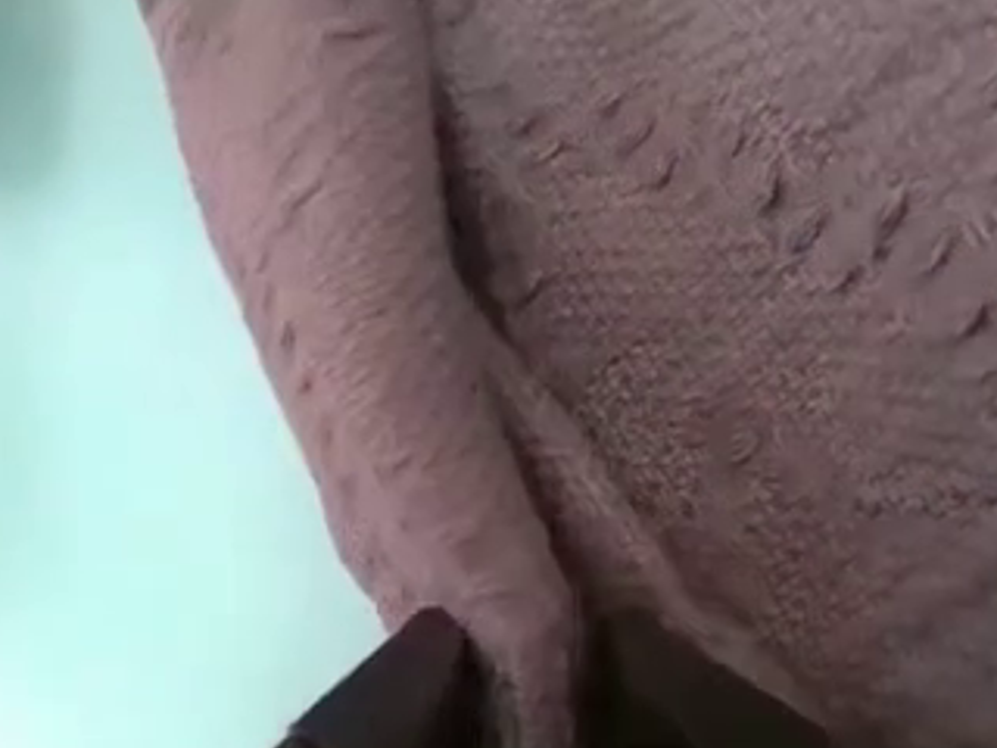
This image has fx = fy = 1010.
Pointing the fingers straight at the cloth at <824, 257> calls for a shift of 2.9 cm right and 4.1 cm up.
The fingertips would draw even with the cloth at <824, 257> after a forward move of 0.5 cm.
